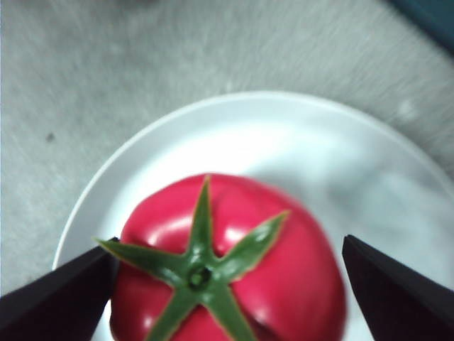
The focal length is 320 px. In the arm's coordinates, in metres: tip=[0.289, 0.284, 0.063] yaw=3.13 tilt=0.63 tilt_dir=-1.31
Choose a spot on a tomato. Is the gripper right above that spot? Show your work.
Tomato: pixel (227, 270)
Where the gripper would land: (235, 246)
Error right in the image ≈ 0.004 m
Error up in the image ≈ -0.007 m
Image right, in the arm's axes = (cos(yaw), sin(yaw)) = (cos(3.13), sin(3.13)) = (-1.000, 0.012)
Image up, in the arm's axes = (-sin(yaw), cos(yaw)) = (-0.012, -1.000)
Move = error right * image right + error up * image up = 0.004 * (-1.000, 0.012) + (-0.007) * (-0.012, -1.000) = (-0.004, 0.007) m
Goal = tip + move = (0.289, 0.284) + (-0.004, 0.007) = (0.285, 0.291) m
Distance to move = sqrt((-0.004)^2 + 0.007^2) = 0.008 m
Lined up (within 0.02 m)? 0.008 < 0.02, so yes
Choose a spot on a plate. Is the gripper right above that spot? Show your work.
Plate: pixel (284, 136)
Where the gripper would land: (235, 246)
Error right in the image ≈ 0.019 m
Error up in the image ≈ 0.052 m
Image right, in the arm's axes = (cos(yaw), sin(yaw)) = (cos(3.13), sin(3.13)) = (-1.000, 0.012)
Image up, in the arm's axes = (-sin(yaw), cos(yaw)) = (-0.012, -1.000)
Move = error right * image right + error up * image up = 0.019 * (-1.000, 0.012) + 0.052 * (-0.012, -1.000) = (-0.020, -0.052) m
Goal = tip + move = (0.289, 0.284) + (-0.020, -0.052) = (0.269, 0.232) m
Distance to move = sqrt((-0.020)^2 + (-0.052)^2) = 0.056 m
Lined up (within 0.02 m)? 0.056 >= 0.02, so no
